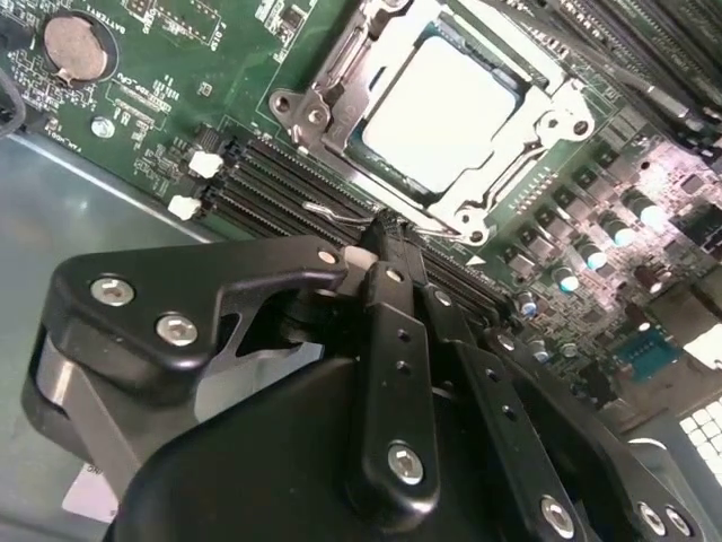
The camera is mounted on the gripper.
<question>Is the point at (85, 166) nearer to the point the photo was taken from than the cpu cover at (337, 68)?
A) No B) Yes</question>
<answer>A)</answer>
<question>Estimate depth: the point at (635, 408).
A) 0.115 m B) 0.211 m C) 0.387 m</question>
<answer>B)</answer>
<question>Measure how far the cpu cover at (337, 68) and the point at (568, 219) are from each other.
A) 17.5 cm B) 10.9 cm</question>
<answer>B)</answer>
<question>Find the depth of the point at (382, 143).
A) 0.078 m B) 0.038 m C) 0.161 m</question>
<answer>C)</answer>
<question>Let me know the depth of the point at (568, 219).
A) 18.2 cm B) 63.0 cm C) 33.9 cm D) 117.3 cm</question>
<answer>A)</answer>
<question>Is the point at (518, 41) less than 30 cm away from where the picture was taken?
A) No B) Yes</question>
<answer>B)</answer>
